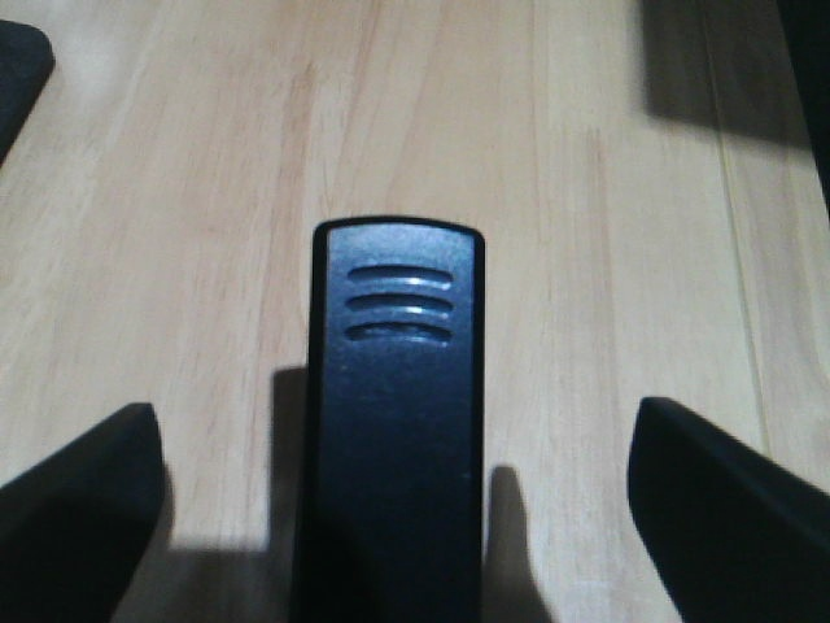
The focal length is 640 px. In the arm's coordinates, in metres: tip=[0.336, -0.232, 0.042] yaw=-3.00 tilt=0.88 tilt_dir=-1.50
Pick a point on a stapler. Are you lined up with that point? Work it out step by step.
Stapler: pixel (397, 417)
Going straight down, the gripper lands at: (399, 445)
Gap right in the picture ≈ -0.002 m
Gap up in the picture ≈ 0.001 m
Picture right, in the arm's axes = (cos(yaw), sin(yaw)) = (cos(-3.00), sin(-3.00)) = (-0.990, -0.141)
Picture up, in the arm's axes = (-sin(yaw), cos(yaw)) = (0.141, -0.990)
Move = gap right × picture right + gap up × picture up = -0.002 × (-0.990, -0.141) + 0.001 × (0.141, -0.990) = (0.002, -0.001) m
Goal = tip + move = (0.336, -0.232) + (0.002, -0.001) = (0.338, -0.233) m
Length of the move = √(0.002² + (-0.001)²) = 0.002 m
Lined up (within 0.02 m)? 0.002 < 0.02, so yes
